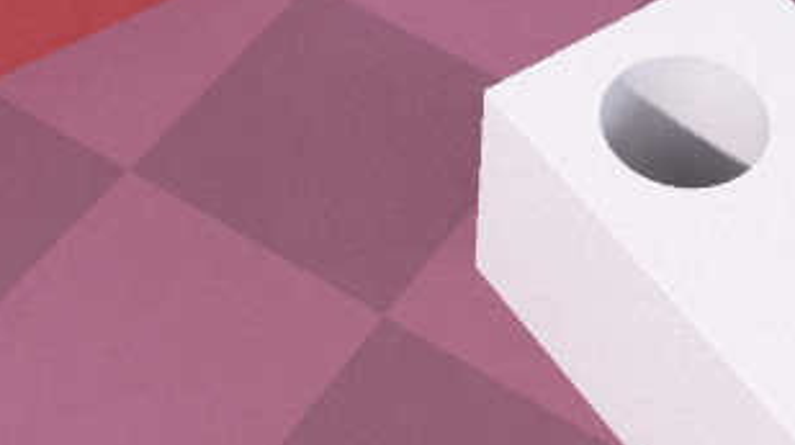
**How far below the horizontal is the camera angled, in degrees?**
55 deg

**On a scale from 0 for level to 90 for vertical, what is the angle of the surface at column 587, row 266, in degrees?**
90 deg

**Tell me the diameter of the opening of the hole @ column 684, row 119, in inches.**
0.9 inches

